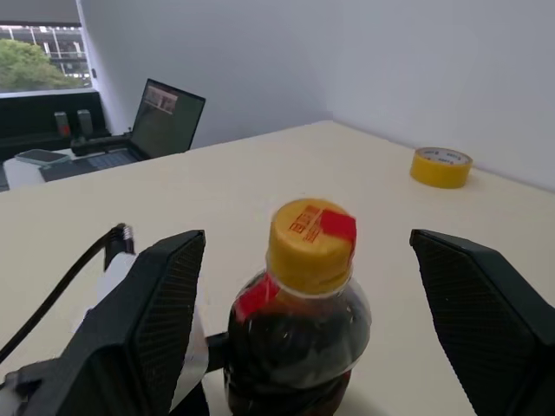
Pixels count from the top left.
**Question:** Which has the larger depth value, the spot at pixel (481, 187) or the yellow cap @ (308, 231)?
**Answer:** The spot at pixel (481, 187).

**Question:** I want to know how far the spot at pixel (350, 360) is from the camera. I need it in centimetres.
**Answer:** 13.3 centimetres.

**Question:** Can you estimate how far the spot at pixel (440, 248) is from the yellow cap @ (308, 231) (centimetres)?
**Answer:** 3.8 centimetres.

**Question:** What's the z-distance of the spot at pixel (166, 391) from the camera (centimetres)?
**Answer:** 7.2 centimetres.

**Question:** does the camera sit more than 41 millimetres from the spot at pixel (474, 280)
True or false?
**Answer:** True.

